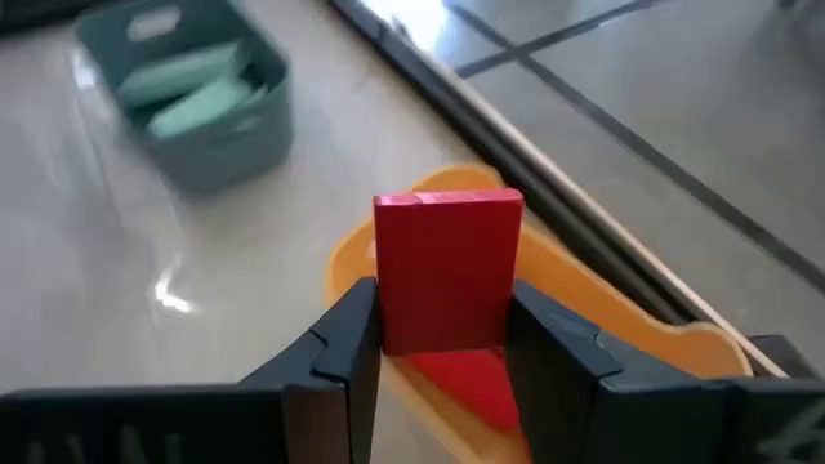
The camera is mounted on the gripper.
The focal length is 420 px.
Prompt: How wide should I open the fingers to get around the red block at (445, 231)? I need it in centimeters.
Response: about 2.9 centimeters

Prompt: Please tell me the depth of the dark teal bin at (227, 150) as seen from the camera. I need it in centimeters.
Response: about 24.1 centimeters

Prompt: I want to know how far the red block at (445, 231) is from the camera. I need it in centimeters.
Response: about 8.6 centimeters

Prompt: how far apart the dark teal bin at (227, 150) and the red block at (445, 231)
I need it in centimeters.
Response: about 19.7 centimeters

